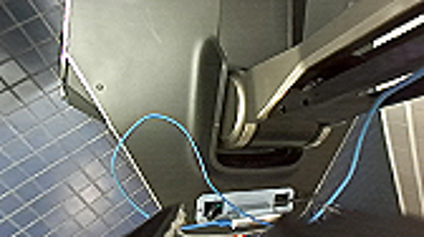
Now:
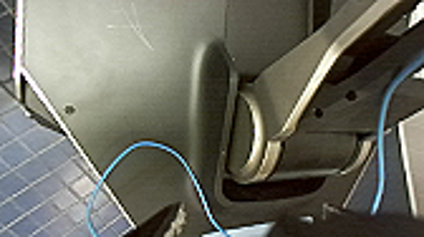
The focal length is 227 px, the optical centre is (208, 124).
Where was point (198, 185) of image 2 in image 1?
[198, 152]
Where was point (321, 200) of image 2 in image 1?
[302, 173]
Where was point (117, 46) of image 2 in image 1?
[135, 40]
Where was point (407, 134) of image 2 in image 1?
[392, 131]
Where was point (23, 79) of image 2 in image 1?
[67, 62]
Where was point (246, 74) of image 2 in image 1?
[235, 65]
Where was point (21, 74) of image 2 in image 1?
[66, 58]
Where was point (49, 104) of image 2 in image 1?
[85, 82]
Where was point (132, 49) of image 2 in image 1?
[147, 42]
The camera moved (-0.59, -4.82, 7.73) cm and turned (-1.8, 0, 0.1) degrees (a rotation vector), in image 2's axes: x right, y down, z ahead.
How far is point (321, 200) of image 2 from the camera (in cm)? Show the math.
In image 1: (302, 173)
Lens distortion: small
With the camera's turn undone = (302, 173) rotated by (1.8, 0, -0.1) degrees = (301, 165)
Parallax in y = 165 - 200 = -35 px
Pixels from centre = 165 - 124 = 41 px
Depth = (focal length * move down - pixels from centre * move ahead) / parallax = (227 * (-4.82) - 41 * 7.73) / (-35) = (-1094.14 - 316.93) / (-35) = -1411.07 / (-35) = 40.3 cm
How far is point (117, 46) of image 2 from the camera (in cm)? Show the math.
In image 1: (135, 40)
Lens distortion: small
With the camera's turn undone = (135, 40) rotated by (1.8, 0, -0.1) degrees = (134, 32)
Parallax in x = 134 - 117 = 17 px
Pixels from centre = 134 - 208 = -74 px
Depth = (focal length * move right - pixels from centre * move ahead) / parallax = (227 * (-0.59) - (-74) * 7.73) / 17 = (-133.93 - (-572.02)) / 17 = 438.09 / 17 = 25.8 cm
